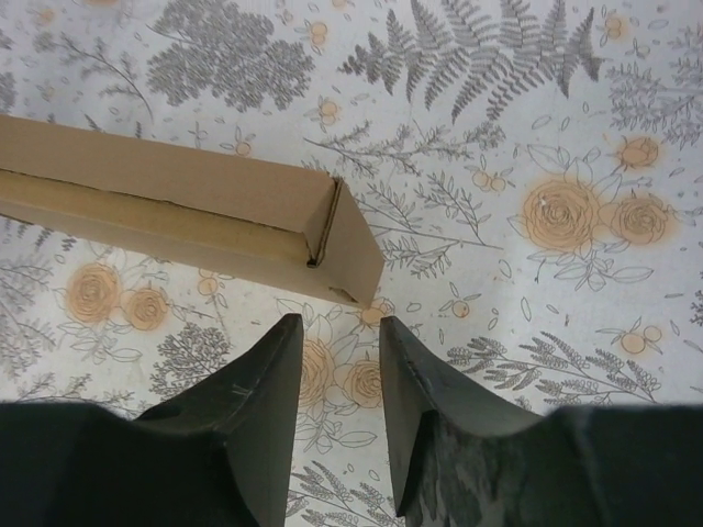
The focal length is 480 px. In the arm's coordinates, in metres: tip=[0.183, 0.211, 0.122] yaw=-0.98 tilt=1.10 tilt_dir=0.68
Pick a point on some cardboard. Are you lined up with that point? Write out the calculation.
Cardboard: at (255, 220)
Spot straight below the gripper: (381, 346)
Error right in the image ~ -0.022 m
Error up in the image ~ 0.030 m
Image right, in the arm's axes = (cos(yaw), sin(yaw)) = (cos(-0.98), sin(-0.98)) = (0.557, -0.830)
Image up, in the arm's axes = (-sin(yaw), cos(yaw)) = (0.830, 0.557)
Move = error right * image right + error up * image up = -0.022 * (0.557, -0.830) + 0.030 * (0.830, 0.557) = (0.013, 0.035) m
Goal = tip + move = (0.183, 0.211) + (0.013, 0.035) = (0.196, 0.246) m
Distance to move = sqrt(0.013**2 + 0.035**2) = 0.037 m
Lined up (within 0.02 m)? 0.037 >= 0.02, so no
